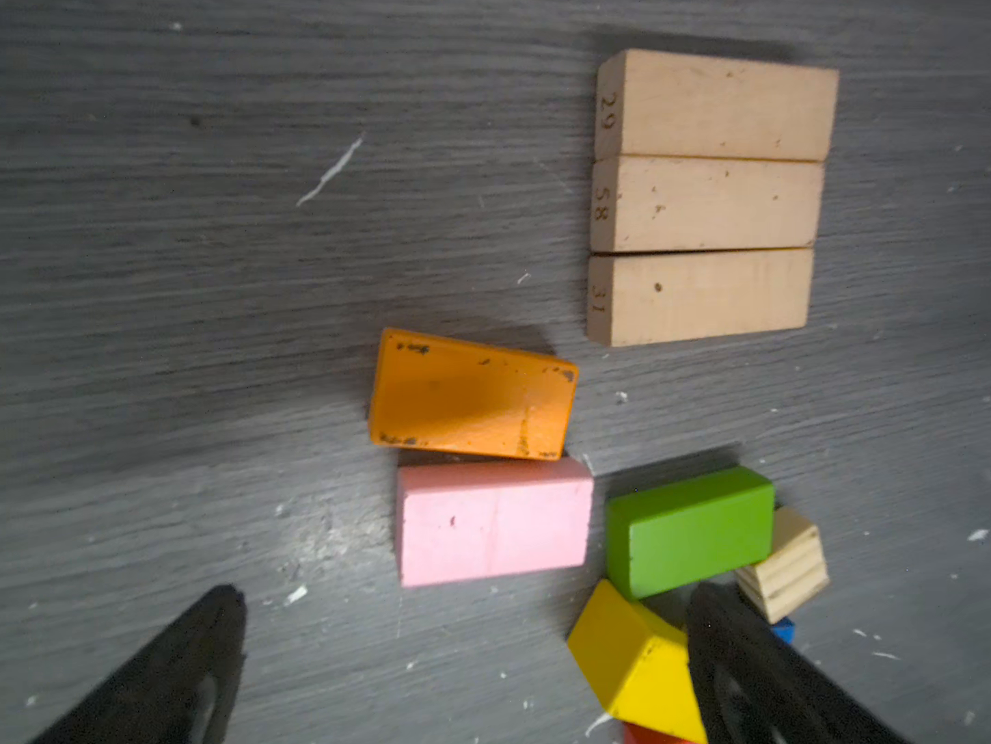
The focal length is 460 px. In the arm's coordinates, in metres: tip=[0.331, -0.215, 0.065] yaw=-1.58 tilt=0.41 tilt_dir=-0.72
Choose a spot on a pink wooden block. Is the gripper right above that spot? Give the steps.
Pink wooden block: pixel (500, 516)
Spot straight below the gripper: (418, 522)
Error right in the image ≈ 0.025 m
Error up in the image ≈ -0.002 m
Image right, in the arm's axes = (cos(yaw), sin(yaw)) = (cos(-1.58), sin(-1.58)) = (-0.009, -1.000)
Image up, in the arm's axes = (-sin(yaw), cos(yaw)) = (1.000, -0.009)
Move = error right × image right + error up × image up = 0.025 × (-0.009, -1.000) + (-0.002) × (1.000, -0.009) = (-0.002, -0.025) m
New position = tip + move = (0.331, -0.215) + (-0.002, -0.025) = (0.329, -0.240) m
Distance to move = √((-0.002)² + (-0.025)²) = 0.025 m
Lined up (within 0.02 m)? 0.025 ≥ 0.02, so no
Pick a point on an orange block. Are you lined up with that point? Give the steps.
Orange block: pixel (464, 396)
Spot straight below the gripper: (418, 522)
Error right in the image ≈ 0.013 m
Error up in the image ≈ 0.034 m
Image right, in the arm's axes = (cos(yaw), sin(yaw)) = (cos(-1.58), sin(-1.58)) = (-0.009, -1.000)
Image up, in the arm's axes = (-sin(yaw), cos(yaw)) = (1.000, -0.009)
Move = error right × image right + error up × image up = 0.013 × (-0.009, -1.000) + 0.034 × (1.000, -0.009) = (0.034, -0.013) m
New position = tip + move = (0.331, -0.215) + (0.034, -0.013) = (0.365, -0.228) m
Distance to move = √(0.034² + (-0.013)²) = 0.036 m
Lined up (within 0.02 m)? 0.036 ≥ 0.02, so no
